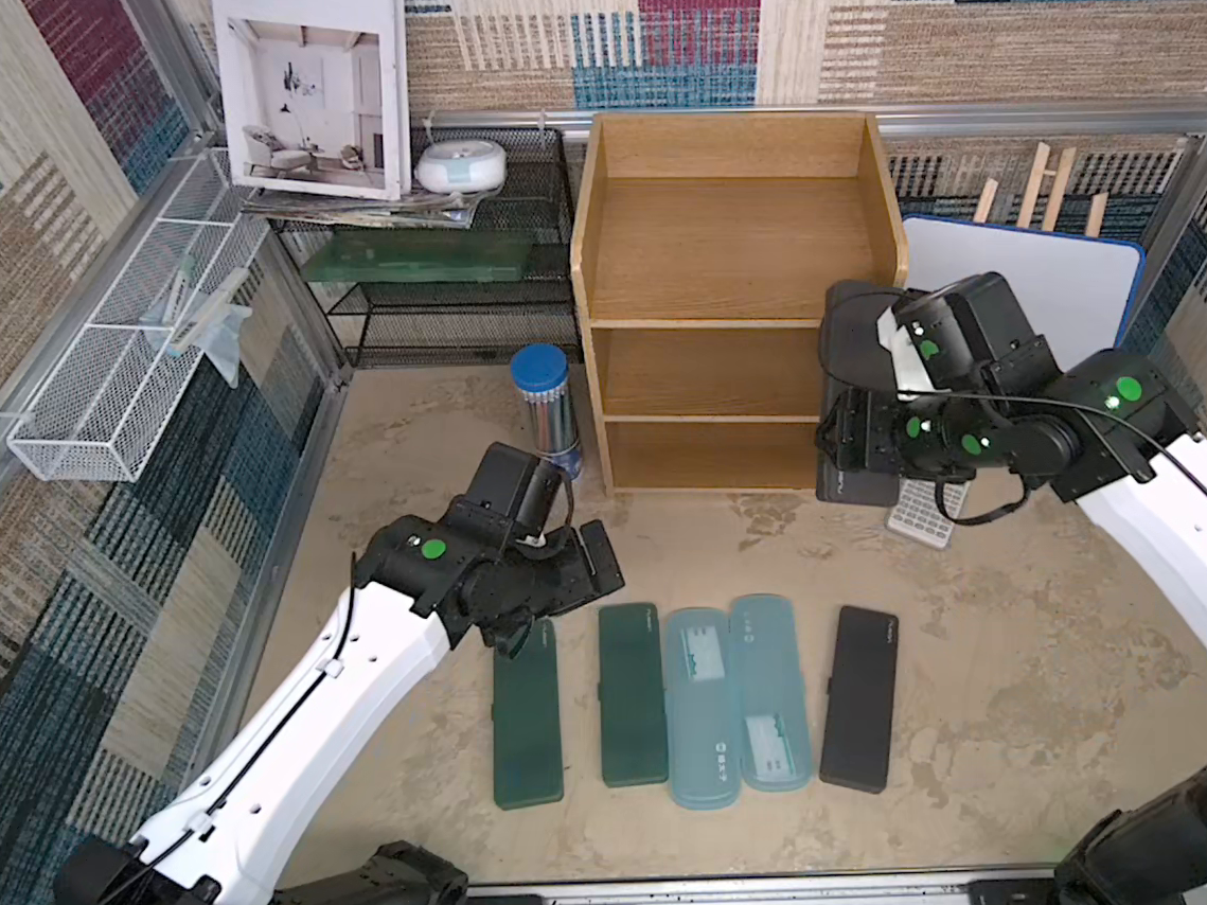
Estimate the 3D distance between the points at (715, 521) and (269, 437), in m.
0.62
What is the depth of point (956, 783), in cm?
84.3
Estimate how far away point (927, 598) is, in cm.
97.7
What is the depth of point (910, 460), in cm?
60.0
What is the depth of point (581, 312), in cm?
81.3
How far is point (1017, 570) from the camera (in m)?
0.99
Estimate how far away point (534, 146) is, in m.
0.96
